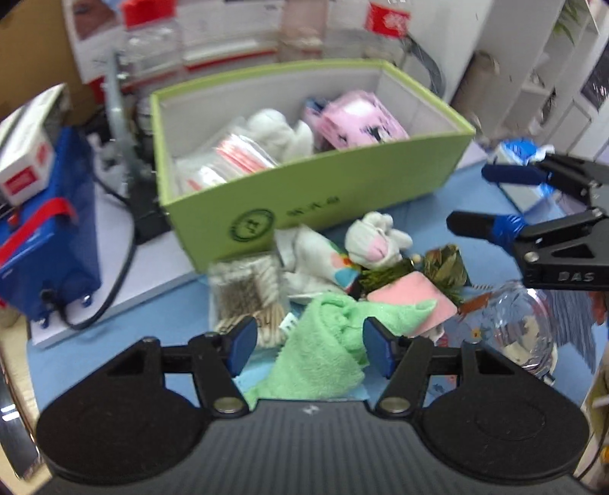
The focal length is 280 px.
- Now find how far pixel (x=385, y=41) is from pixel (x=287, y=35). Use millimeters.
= 140
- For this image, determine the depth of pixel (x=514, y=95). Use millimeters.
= 484
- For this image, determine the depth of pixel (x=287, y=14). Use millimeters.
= 238
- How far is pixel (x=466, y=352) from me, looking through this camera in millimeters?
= 81
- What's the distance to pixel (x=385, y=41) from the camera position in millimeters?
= 300
